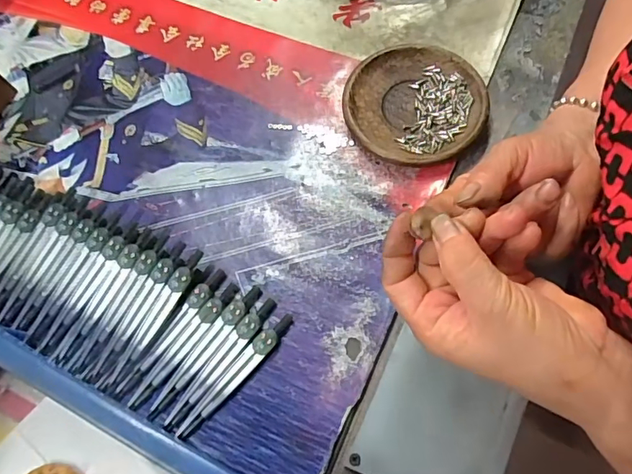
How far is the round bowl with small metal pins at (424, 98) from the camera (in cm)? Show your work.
Endpoints: (341, 105), (489, 105)
Physical size: about 12.4 cm
Size in pixels = 489 - 341 = 148 px
Focal length: about 490 px
Depth = focal length * physical size / size in pixels = 490 * 12.4 / 148 = 41.1 cm
